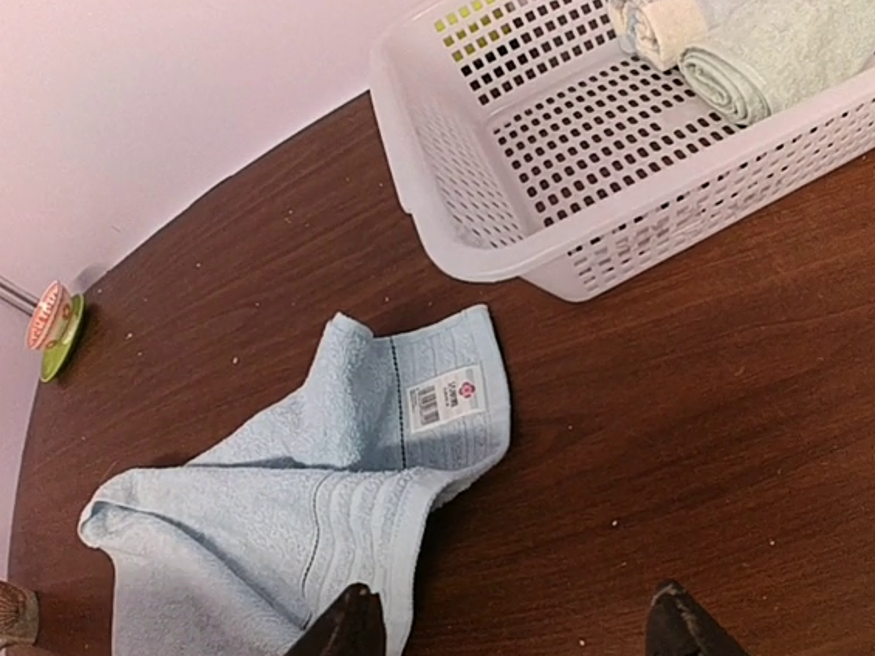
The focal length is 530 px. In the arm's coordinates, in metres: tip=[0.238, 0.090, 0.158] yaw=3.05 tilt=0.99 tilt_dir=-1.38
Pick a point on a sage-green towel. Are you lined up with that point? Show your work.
Sage-green towel: pixel (810, 31)
Going straight down, the gripper lands at: (643, 599)
Gap right in the picture ≈ 0.162 m
Gap up in the picture ≈ 0.270 m
Picture right, in the arm's axes = (cos(yaw), sin(yaw)) = (cos(3.05), sin(3.05)) = (-0.996, 0.091)
Picture up, in the arm's axes = (-sin(yaw), cos(yaw)) = (-0.091, -0.996)
Move = gap right * picture right + gap up * picture up = 0.162 * (-0.996, 0.091) + 0.270 * (-0.091, -0.996) = (-0.186, -0.254) m
New position = tip + move = (0.238, 0.090) + (-0.186, -0.254) = (0.052, -0.164) m
Length of the move = sqrt((-0.186)^2 + (-0.254)^2) = 0.315 m
Lined up (within 0.02 m)? 0.315 >= 0.02, so no
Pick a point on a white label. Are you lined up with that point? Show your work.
White label: pixel (452, 395)
Going straight down, the gripper lands at: (643, 599)
Gap right in the picture ≈ -0.096 m
Gap up in the picture ≈ 0.119 m
Picture right, in the arm's axes = (cos(yaw), sin(yaw)) = (cos(3.05), sin(3.05)) = (-0.996, 0.091)
Picture up, in the arm's axes = (-sin(yaw), cos(yaw)) = (-0.091, -0.996)
Move = gap right * picture right + gap up * picture up = -0.096 * (-0.996, 0.091) + 0.119 * (-0.091, -0.996) = (0.085, -0.127) m
New position = tip + move = (0.238, 0.090) + (0.085, -0.127) = (0.323, -0.037) m
Length of the move = sqrt(0.085^2 + (-0.127)^2) = 0.153 m
Lined up (within 0.02 m)? 0.153 >= 0.02, so no
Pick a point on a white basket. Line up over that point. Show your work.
White basket: pixel (555, 163)
Going straight down, the gripper lands at: (643, 599)
Gap right in the picture ≈ -0.021 m
Gap up in the picture ≈ 0.268 m
Picture right, in the arm's axes = (cos(yaw), sin(yaw)) = (cos(3.05), sin(3.05)) = (-0.996, 0.091)
Picture up, in the arm's axes = (-sin(yaw), cos(yaw)) = (-0.091, -0.996)
Move = gap right * picture right + gap up * picture up = -0.021 * (-0.996, 0.091) + 0.268 * (-0.091, -0.996) = (-0.003, -0.269) m
New position = tip + move = (0.238, 0.090) + (-0.003, -0.269) = (0.235, -0.179) m
Length of the move = sqrt((-0.003)^2 + (-0.269)^2) = 0.269 m
Lined up before the move (within 0.02 m)? 0.269 >= 0.02, so no
